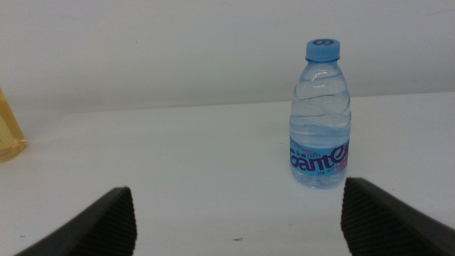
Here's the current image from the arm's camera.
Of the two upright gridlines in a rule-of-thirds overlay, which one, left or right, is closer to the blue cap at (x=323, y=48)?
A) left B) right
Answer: B
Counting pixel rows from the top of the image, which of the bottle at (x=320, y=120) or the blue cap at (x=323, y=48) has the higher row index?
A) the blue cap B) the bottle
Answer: B
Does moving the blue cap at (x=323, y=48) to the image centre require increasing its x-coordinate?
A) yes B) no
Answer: B
